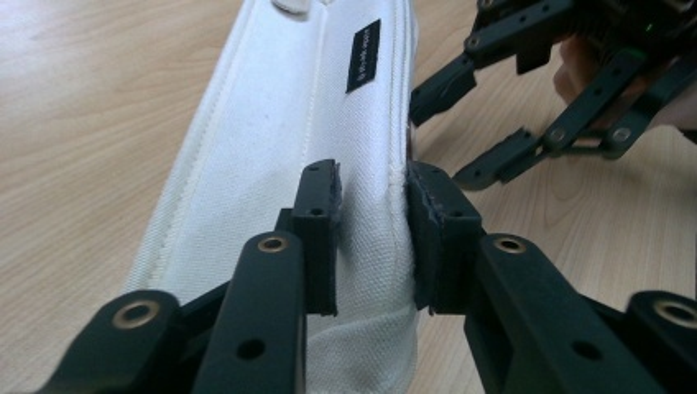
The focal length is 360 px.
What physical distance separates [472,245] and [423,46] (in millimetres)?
246

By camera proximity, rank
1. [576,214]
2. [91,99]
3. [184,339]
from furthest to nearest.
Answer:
[576,214] → [91,99] → [184,339]

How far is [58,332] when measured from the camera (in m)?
0.13

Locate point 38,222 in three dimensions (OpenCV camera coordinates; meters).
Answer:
(-0.127, 0.010, 0.145)

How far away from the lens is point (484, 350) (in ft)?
0.23

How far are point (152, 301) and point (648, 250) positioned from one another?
0.29 meters

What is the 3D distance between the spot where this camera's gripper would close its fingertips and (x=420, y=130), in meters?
0.14

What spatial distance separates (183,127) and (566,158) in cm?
25.7

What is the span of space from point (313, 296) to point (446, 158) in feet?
0.54

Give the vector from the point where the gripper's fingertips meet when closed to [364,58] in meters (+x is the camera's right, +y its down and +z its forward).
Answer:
(-0.003, -0.064, 0.047)

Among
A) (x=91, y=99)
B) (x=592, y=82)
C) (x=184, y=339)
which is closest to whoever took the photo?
(x=184, y=339)

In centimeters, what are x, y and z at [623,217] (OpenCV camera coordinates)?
(18.8, 1.4, 24.2)

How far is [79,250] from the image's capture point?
144mm

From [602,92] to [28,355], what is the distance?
0.24 meters

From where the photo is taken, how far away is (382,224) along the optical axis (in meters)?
0.10

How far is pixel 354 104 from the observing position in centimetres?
14.2

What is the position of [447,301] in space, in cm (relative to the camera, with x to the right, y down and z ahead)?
(2.3, 2.5, 8.4)

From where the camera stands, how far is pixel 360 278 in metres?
0.10

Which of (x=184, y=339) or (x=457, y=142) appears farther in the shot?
(x=457, y=142)

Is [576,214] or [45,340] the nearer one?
[45,340]

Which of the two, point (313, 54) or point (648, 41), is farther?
point (313, 54)

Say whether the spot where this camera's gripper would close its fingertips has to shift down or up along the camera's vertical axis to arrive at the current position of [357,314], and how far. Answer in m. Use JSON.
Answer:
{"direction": "down", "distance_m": 0.029}

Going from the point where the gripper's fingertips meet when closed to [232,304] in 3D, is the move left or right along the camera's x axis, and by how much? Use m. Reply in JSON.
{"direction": "left", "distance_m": 0.029}

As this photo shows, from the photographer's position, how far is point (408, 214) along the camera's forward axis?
10.4cm

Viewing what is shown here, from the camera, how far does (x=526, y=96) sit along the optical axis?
0.945ft

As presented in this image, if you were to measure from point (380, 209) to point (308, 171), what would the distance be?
24 millimetres

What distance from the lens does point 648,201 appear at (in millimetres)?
258
